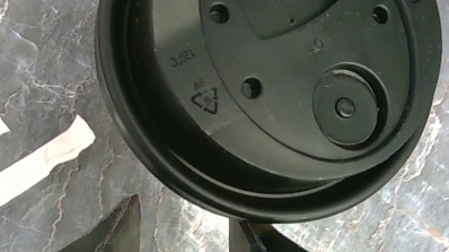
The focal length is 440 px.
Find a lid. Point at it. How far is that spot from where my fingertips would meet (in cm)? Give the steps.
Where the fingertips would meet: pixel (183, 207), depth ≈ 14.9 cm
Lid: pixel (272, 49), depth ≈ 9.8 cm
Forward = object depth − fingertip depth = 9.8 − 14.9 = -5.1 cm
Right of the fingertips ≈ 2.0 cm
Down from the fingertips ≈ -4.1 cm
Straight-line distance = √(forward² + right² + down²) = √((-5.1)² + 2.0² + (-4.1)²) = 6.8 cm
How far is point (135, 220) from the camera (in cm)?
13.3
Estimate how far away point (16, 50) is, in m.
0.182
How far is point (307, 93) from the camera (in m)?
0.099
